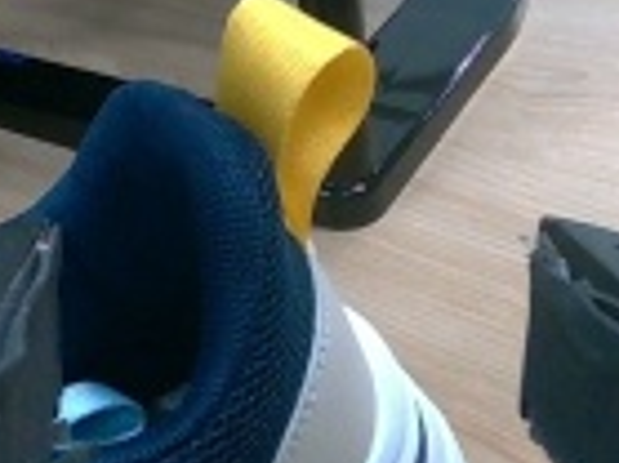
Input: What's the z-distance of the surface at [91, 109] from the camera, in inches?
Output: I'd say 12.6 inches.
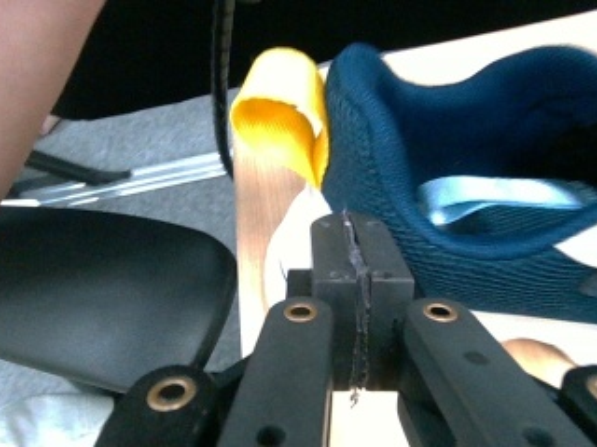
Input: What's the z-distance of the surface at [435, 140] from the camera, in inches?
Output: I'd say 5.5 inches.
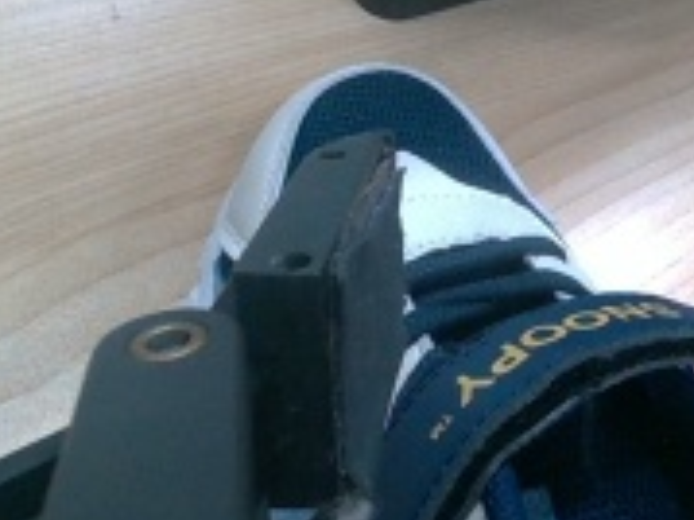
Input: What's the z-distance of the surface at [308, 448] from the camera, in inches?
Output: I'd say 3.4 inches.
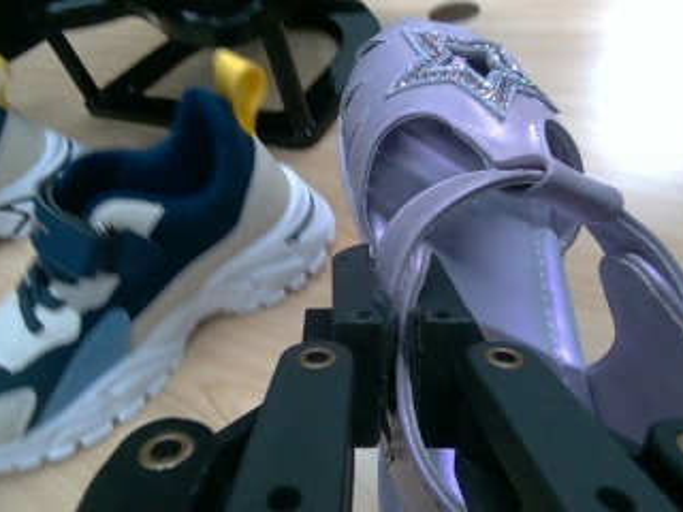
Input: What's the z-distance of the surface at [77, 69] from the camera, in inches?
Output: I'd say 16.9 inches.
